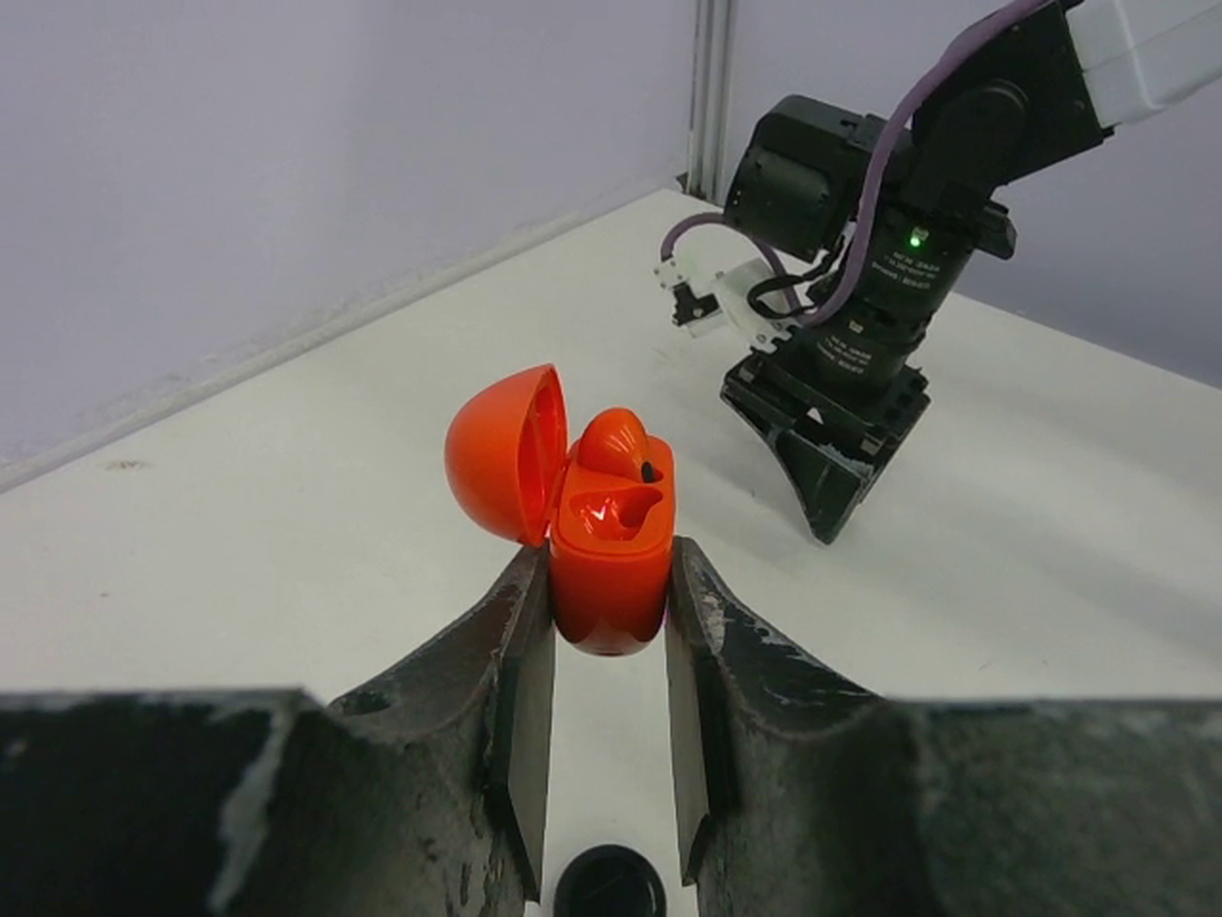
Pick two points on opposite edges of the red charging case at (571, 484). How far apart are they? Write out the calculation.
True size ≈ 4.7 cm
Edge pixels: (493, 384), (664, 603)
Apparent size = √((664 − 493)² + (603 − 384)²) = 278 px
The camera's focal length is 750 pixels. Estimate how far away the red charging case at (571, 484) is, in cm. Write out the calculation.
Distance from the camera = focal length × true size / apparent size = 750 × 4.7 / 278 = 12.7 cm
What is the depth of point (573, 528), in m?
0.120
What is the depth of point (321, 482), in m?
0.527
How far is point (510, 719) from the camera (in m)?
0.079
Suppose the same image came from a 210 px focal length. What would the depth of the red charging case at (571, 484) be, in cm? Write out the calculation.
Distance from the camera = focal length × true size / apparent size = 210 × 4.7 / 278 = 3.6 cm
